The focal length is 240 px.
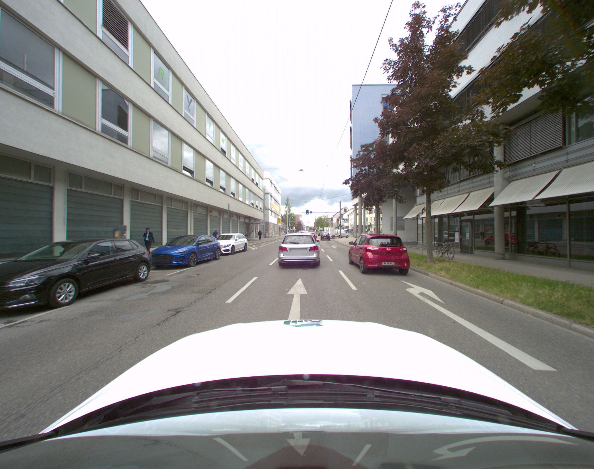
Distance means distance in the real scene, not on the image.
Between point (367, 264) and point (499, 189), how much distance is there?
962 centimetres

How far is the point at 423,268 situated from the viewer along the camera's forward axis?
921cm

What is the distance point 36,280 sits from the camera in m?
5.03

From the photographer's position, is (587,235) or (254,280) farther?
(587,235)

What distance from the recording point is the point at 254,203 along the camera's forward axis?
39888 mm

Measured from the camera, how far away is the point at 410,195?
94.9 ft

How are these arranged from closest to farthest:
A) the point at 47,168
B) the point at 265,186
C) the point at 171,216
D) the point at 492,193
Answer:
the point at 47,168 → the point at 492,193 → the point at 171,216 → the point at 265,186

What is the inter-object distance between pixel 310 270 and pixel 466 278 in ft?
16.2

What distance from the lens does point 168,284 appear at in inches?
284

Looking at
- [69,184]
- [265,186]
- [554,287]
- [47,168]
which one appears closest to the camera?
[554,287]

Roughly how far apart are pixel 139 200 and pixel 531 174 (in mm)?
20162

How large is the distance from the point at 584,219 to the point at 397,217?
14.7 m

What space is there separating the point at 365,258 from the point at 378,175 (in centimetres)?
1285

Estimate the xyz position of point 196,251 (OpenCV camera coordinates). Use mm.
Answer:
(-4688, 801, 11223)

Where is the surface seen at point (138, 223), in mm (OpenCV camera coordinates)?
(-8979, -632, 13639)

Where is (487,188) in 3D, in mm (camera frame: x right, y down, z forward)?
(10951, -2638, 13566)

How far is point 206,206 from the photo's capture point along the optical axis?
22.8 meters

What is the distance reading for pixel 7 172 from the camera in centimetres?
772

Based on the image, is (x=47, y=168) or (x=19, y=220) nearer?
(x=19, y=220)

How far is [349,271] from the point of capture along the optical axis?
906cm

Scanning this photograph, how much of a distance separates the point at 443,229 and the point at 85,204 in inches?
1025

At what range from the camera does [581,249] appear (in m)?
13.7

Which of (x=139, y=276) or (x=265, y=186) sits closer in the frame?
(x=139, y=276)
